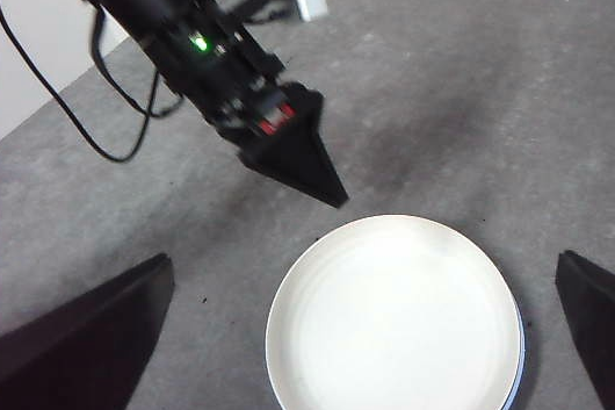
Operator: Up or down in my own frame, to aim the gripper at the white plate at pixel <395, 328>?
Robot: down
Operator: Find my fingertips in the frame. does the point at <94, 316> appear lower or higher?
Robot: lower
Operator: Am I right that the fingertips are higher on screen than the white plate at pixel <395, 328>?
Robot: yep
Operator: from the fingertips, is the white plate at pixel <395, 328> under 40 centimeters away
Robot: yep
